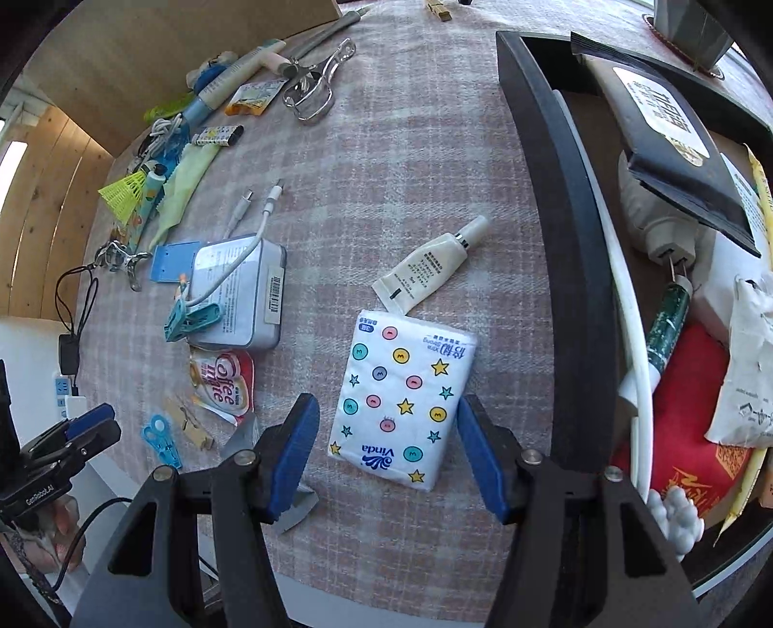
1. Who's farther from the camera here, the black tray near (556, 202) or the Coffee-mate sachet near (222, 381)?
the Coffee-mate sachet
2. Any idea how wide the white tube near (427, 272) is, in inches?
about 0.8 in
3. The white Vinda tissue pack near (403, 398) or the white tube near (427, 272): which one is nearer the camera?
the white Vinda tissue pack
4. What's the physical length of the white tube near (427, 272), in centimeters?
about 6.9 cm
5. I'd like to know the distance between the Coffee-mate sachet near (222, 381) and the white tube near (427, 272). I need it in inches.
about 5.6 in
